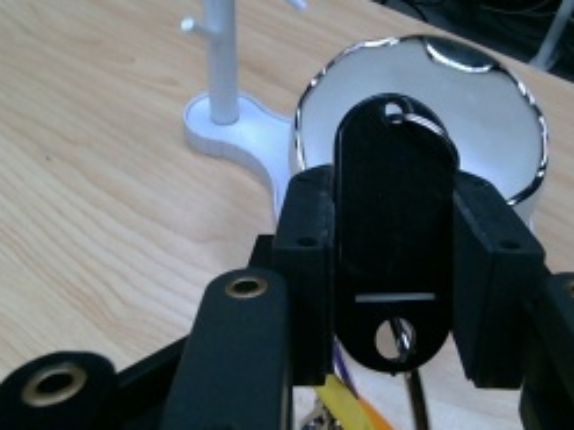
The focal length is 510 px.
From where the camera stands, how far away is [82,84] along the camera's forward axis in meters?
0.413

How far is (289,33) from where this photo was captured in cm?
47.3

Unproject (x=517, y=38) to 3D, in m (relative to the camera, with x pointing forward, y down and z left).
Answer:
(1.628, -0.606, -0.788)

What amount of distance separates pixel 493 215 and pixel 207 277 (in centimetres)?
23.3

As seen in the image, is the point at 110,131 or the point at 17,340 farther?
the point at 110,131

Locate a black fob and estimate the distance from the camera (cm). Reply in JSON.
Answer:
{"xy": [391, 228], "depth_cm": 9.4}

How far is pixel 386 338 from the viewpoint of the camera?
0.094 m

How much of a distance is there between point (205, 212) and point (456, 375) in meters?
0.179

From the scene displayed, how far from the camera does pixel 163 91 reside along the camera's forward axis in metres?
0.411

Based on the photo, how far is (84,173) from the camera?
351 mm

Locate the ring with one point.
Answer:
(412,124)

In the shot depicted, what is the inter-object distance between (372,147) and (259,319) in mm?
43

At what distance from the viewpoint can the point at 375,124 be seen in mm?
94

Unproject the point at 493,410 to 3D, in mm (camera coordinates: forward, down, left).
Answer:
(250, 99, -105)

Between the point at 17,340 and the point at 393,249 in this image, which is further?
the point at 17,340

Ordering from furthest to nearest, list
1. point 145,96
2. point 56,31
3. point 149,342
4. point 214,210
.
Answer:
point 56,31 → point 145,96 → point 214,210 → point 149,342

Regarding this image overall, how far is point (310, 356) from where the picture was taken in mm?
81

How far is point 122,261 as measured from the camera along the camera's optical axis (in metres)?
0.306

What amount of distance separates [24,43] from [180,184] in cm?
22.1
